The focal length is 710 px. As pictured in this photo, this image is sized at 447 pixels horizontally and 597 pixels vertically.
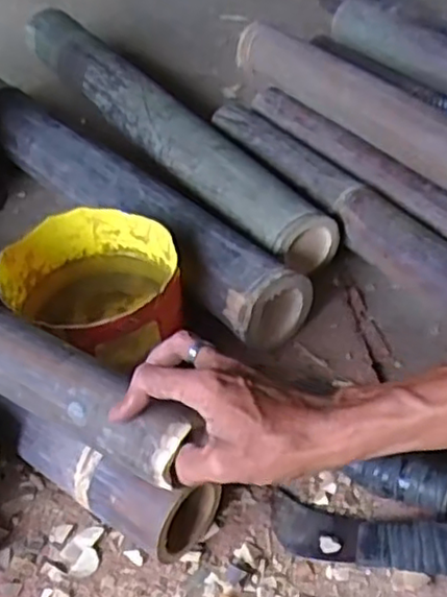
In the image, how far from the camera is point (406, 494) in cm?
51.2

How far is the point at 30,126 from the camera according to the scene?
0.822m

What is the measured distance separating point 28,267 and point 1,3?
0.724 m

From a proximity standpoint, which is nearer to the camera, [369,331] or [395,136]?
[369,331]

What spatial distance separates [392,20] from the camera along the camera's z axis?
0.883 m

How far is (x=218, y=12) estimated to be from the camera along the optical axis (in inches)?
46.71

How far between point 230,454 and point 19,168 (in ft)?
1.925

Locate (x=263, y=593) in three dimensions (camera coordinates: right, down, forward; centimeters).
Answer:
(2.8, 20.8, 49.4)

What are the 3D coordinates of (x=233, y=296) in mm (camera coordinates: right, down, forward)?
(9, -1, 616)

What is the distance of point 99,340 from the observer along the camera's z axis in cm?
56.8

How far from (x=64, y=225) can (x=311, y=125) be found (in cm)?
31.9

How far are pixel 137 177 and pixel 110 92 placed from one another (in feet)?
0.670

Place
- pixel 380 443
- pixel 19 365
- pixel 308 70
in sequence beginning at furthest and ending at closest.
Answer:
pixel 308 70 > pixel 19 365 > pixel 380 443

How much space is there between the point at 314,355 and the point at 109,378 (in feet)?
0.748

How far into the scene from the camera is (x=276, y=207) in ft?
2.262

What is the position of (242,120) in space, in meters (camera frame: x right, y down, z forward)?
(0.022, -0.204, 0.830)

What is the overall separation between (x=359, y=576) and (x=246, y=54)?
2.096 ft

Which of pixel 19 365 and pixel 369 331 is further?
pixel 369 331

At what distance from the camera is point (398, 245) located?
667 millimetres

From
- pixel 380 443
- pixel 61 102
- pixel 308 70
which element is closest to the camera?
pixel 380 443

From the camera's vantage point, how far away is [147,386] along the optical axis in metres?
0.422

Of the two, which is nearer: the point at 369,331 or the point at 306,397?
the point at 306,397

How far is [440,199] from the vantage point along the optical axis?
698 millimetres
